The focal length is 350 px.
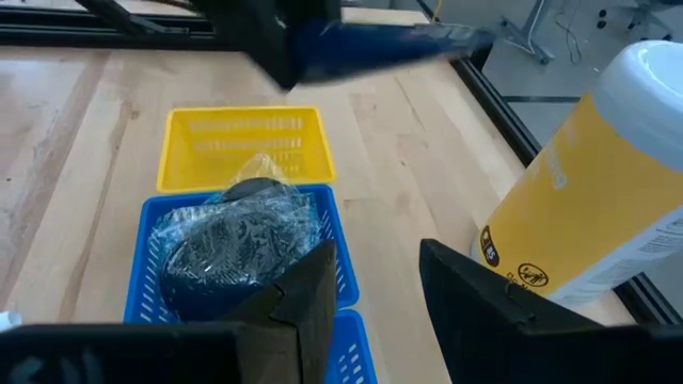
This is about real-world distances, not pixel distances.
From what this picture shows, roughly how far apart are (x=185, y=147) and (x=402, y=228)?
0.240 metres

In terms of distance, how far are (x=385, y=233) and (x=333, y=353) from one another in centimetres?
13.7

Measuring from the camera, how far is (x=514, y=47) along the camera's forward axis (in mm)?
2772

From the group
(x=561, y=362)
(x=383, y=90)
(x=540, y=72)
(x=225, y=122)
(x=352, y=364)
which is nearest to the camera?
(x=561, y=362)

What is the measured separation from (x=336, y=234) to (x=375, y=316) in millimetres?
82

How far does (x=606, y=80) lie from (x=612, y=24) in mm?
4424

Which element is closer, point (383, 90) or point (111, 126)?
point (111, 126)

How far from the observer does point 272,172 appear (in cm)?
29.5

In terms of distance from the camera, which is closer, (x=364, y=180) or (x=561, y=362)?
(x=561, y=362)

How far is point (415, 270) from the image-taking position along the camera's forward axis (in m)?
0.331

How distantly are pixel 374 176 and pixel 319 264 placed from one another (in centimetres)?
32.3

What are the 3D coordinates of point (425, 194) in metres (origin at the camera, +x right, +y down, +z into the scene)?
(0.095, 0.000, 0.397)

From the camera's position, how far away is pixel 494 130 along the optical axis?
497mm

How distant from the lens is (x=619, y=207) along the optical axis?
0.671ft

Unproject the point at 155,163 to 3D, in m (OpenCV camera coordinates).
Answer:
(-0.202, -0.034, 0.370)

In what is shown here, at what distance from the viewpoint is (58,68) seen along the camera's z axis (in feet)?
1.469

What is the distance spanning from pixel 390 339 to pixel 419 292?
54 mm

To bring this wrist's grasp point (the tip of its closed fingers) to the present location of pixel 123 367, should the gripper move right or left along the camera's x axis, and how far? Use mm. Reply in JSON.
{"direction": "left", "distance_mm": 34}

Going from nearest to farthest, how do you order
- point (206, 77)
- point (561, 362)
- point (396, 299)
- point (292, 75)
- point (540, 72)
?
1. point (561, 362)
2. point (292, 75)
3. point (396, 299)
4. point (206, 77)
5. point (540, 72)

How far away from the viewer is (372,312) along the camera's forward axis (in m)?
0.298

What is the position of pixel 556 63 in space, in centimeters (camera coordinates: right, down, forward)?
(168.1, -103.4, 269.0)

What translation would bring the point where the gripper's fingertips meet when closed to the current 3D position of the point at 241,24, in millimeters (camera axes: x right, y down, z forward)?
(-55, -94, 43)

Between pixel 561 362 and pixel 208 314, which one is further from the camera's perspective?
pixel 208 314

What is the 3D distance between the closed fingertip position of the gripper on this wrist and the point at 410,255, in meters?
0.242

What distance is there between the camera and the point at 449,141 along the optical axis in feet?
1.528

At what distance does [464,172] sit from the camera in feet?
1.413

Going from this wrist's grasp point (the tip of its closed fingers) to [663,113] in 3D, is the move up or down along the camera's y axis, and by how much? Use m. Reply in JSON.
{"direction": "up", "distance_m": 0.060}
